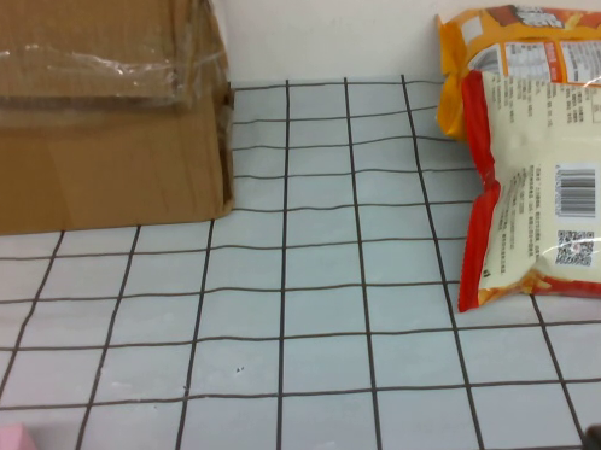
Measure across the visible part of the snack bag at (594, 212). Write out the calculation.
True span ≈ 12.1 cm
Endpoints: (594, 87), (594, 296)
Span in pixels = 296 − 87 = 209 px
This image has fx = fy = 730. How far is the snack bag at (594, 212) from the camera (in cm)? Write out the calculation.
Distance from the camera = focal length × true span ÷ span in pixels = 730 × 12.1 ÷ 209 = 42.3 cm
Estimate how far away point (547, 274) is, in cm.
40.4
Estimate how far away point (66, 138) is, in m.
0.428
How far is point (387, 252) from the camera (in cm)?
46.6
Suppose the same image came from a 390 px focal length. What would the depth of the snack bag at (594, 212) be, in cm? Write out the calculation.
Distance from the camera = focal length × true span ÷ span in pixels = 390 × 12.1 ÷ 209 = 22.6 cm
